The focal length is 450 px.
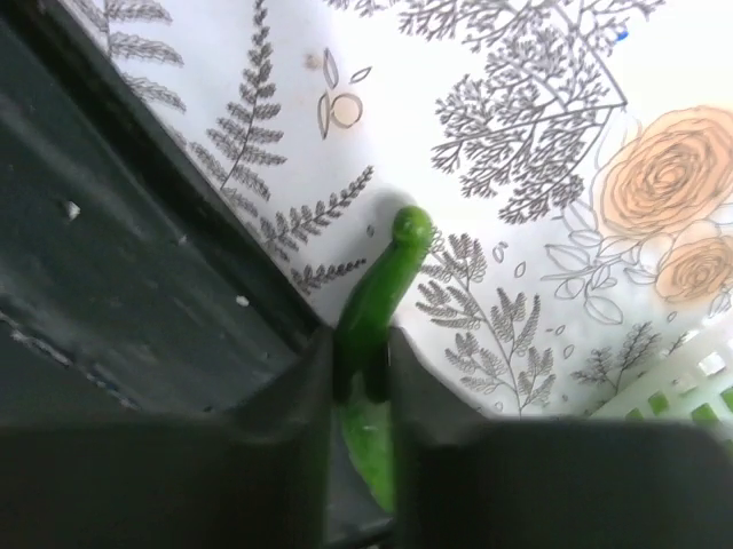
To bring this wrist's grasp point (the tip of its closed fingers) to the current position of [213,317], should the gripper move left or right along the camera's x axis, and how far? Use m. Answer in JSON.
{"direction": "left", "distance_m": 0.046}

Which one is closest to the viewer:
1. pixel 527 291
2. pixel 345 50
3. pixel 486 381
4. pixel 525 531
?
pixel 525 531

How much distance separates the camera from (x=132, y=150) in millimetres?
105

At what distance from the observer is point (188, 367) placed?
0.151m

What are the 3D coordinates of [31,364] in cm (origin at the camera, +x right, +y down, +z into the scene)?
(-10.8, 2.7, 14.4)

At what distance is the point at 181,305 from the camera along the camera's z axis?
0.442ft

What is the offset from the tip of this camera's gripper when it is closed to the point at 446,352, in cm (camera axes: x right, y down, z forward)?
(2.9, 0.7, 0.9)

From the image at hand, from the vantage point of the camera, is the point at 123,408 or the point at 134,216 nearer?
the point at 134,216

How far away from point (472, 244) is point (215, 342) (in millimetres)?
86

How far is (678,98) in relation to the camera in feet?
0.356

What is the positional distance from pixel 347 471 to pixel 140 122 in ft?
0.530

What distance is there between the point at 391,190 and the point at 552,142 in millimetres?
42

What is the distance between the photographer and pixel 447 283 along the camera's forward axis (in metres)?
0.139

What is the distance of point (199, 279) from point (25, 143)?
0.168 feet

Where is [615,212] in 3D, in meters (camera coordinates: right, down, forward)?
(0.071, -0.019, 0.128)

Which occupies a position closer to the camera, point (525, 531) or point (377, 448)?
point (525, 531)

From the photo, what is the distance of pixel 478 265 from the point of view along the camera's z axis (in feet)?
0.444

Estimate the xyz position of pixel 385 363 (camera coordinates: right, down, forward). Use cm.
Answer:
(0.6, 2.6, 13.9)

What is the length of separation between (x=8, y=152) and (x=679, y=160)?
0.167 m

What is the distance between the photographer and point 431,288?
0.139 metres

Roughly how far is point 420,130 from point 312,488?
0.082m

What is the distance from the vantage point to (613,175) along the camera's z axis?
0.120 metres

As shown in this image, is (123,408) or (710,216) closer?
(710,216)

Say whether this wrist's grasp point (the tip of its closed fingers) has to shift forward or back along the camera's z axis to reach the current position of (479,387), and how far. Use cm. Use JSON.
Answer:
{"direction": "forward", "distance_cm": 2.4}

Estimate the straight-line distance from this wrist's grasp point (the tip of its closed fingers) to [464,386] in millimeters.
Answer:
49

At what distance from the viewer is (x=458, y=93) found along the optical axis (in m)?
0.103

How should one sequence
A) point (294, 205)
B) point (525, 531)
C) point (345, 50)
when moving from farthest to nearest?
1. point (294, 205)
2. point (345, 50)
3. point (525, 531)
